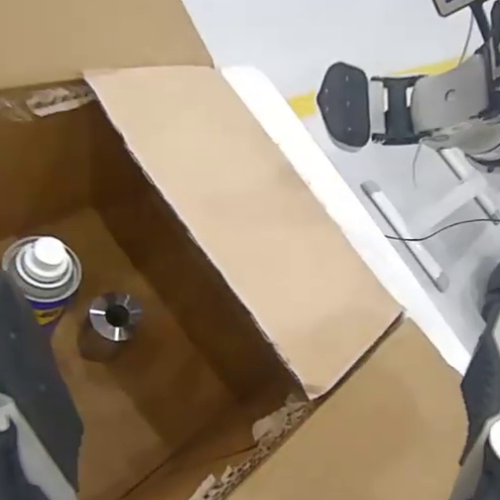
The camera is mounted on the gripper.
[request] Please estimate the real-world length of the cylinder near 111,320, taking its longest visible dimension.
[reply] roughly 2 inches
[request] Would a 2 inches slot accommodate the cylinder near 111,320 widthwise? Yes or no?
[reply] yes
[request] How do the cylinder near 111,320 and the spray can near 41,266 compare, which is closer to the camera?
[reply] the spray can
